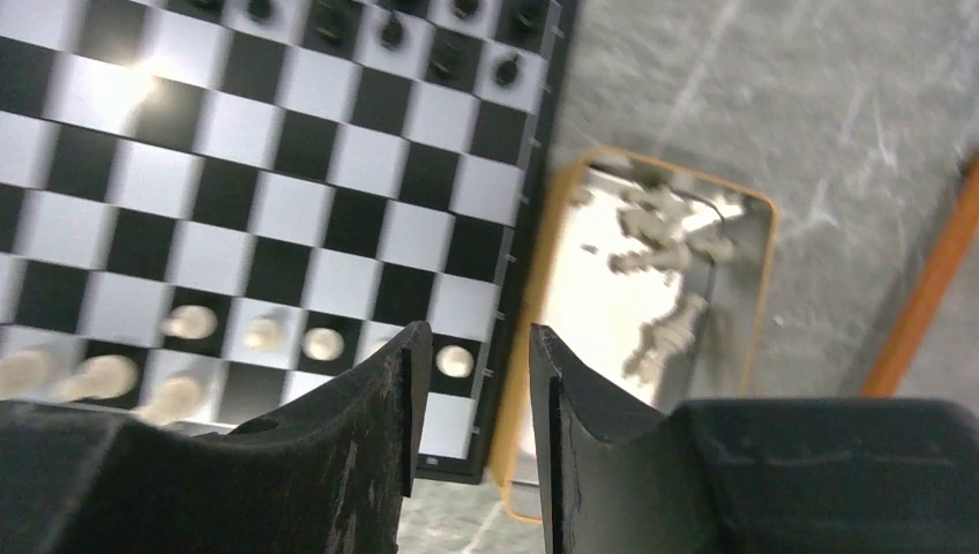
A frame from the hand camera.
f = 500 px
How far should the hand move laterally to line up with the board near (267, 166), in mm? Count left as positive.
110

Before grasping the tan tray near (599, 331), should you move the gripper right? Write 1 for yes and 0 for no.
1

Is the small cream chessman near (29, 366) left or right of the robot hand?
left

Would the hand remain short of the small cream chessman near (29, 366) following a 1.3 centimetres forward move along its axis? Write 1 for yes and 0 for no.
1

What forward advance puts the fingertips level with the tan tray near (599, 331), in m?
0.086

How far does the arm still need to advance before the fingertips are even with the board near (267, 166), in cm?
11.9

